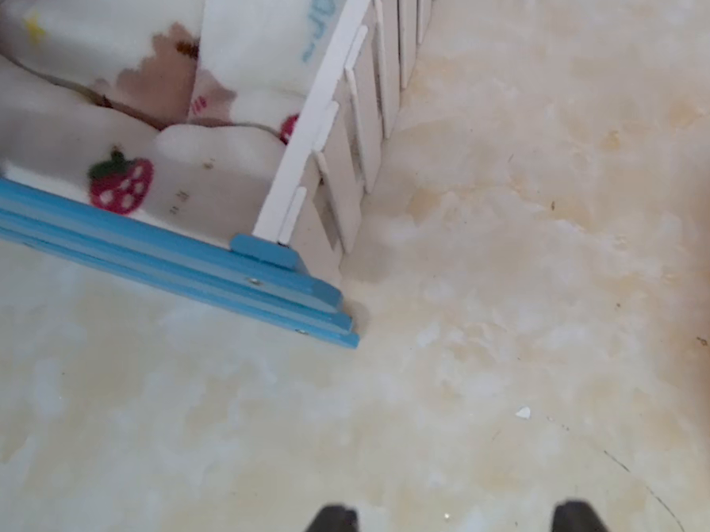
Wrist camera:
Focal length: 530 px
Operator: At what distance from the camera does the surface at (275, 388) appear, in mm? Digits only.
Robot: 262
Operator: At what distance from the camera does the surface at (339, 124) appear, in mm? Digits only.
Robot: 192
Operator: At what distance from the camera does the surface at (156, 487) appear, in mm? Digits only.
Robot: 256
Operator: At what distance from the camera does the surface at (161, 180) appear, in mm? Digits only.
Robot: 231
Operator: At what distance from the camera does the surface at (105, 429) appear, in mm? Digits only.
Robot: 265
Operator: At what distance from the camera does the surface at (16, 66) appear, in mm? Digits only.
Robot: 280
